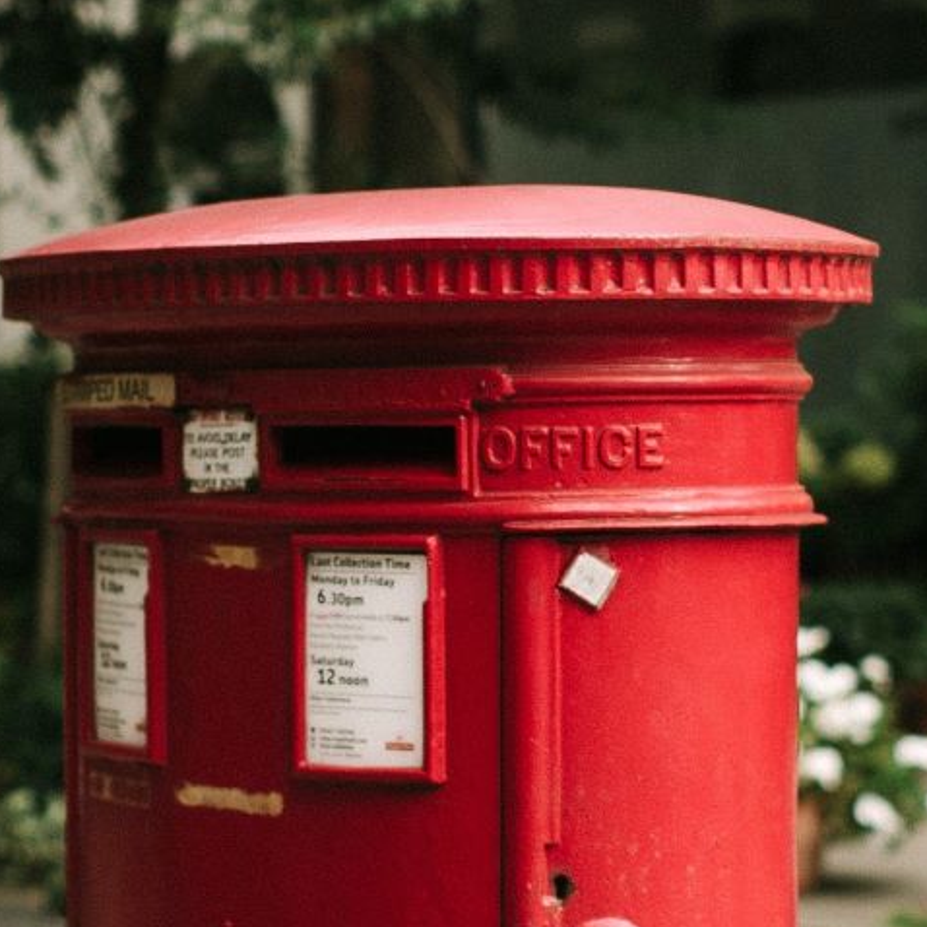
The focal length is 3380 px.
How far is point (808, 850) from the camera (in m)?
12.141
